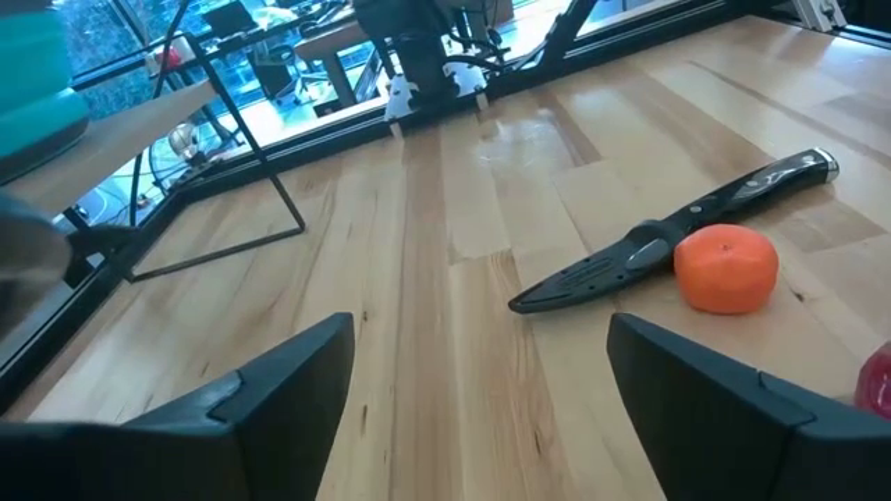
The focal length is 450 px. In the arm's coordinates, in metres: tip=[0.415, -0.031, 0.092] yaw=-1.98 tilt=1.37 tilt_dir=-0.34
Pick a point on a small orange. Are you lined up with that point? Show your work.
Small orange: at (724, 269)
Spot straight below the gripper: below the image
Error right in the image ≈ 0.092 m
Error up in the image ≈ 0.079 m
Image right, in the arm's axes = (cos(yaw), sin(yaw)) = (cos(-1.98), sin(-1.98)) = (-0.398, -0.917)
Image up, in the arm's axes = (-sin(yaw), cos(yaw)) = (0.917, -0.398)
Move = error right × image right + error up × image up = 0.092 × (-0.398, -0.917) + 0.079 × (0.917, -0.398) = (0.036, -0.116) m
New position = tip + move = (0.415, -0.031) + (0.036, -0.116) = (0.451, -0.147) m
Length of the move = √(0.036² + (-0.116)²) = 0.121 m
Lined up (within 0.02 m)? 0.121 ≥ 0.02, so no
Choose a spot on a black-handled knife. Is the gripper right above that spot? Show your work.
Black-handled knife: at (668, 251)
Spot straight below the gripper: below the image
Error right in the image ≈ 0.082 m
Error up in the image ≈ 0.115 m
Image right, in the arm's axes = (cos(yaw), sin(yaw)) = (cos(-1.98), sin(-1.98)) = (-0.398, -0.917)
Image up, in the arm's axes = (-sin(yaw), cos(yaw)) = (0.917, -0.398)
Move = error right × image right + error up × image up = 0.082 × (-0.398, -0.917) + 0.115 × (0.917, -0.398) = (0.073, -0.121) m
New position = tip + move = (0.415, -0.031) + (0.073, -0.121) = (0.488, -0.152) m
Length of the move = √(0.073² + (-0.121)²) = 0.141 m
Lined up (within 0.02 m)? 0.141 ≥ 0.02, so no
